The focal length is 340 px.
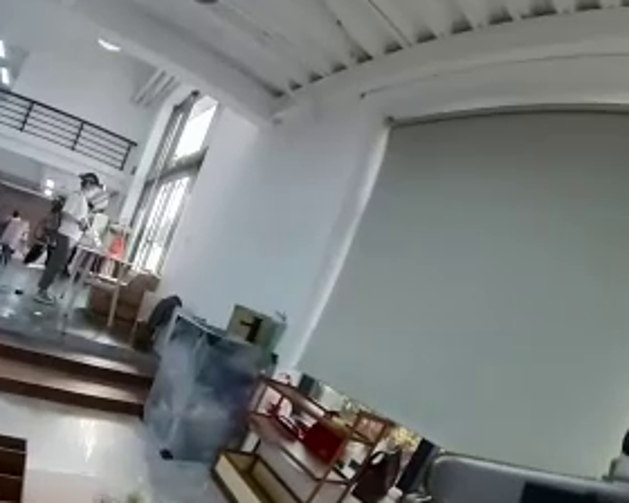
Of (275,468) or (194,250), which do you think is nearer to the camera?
(275,468)

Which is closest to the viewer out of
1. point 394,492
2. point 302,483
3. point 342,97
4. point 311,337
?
point 394,492

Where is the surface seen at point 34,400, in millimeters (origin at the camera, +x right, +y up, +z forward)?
(-1530, -813, 1327)

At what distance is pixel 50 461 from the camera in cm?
96.3

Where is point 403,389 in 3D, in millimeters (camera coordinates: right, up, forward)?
(474, -655, 1704)

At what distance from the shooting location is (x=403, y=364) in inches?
69.21

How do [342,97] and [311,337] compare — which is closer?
[311,337]

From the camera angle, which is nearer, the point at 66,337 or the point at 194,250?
the point at 66,337

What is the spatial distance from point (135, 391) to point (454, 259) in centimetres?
213.3

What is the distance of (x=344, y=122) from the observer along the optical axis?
2.511m

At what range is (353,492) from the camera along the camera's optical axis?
1378 mm

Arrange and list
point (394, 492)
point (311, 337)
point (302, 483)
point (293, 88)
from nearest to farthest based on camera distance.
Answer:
point (394, 492)
point (302, 483)
point (311, 337)
point (293, 88)

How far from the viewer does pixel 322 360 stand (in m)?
2.032

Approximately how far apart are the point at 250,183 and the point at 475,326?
6.876 ft

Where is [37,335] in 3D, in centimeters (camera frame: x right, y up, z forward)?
(-195.4, -54.0, 182.6)

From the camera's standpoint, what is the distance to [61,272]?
9.645 feet

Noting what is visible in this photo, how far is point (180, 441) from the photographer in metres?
1.568

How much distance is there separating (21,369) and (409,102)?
117.48 inches

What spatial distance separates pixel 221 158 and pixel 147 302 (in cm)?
174.1

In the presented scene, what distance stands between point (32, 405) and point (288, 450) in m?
1.449

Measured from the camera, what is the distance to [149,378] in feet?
7.139

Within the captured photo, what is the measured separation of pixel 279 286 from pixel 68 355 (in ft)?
5.117

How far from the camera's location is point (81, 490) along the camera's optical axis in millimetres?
502
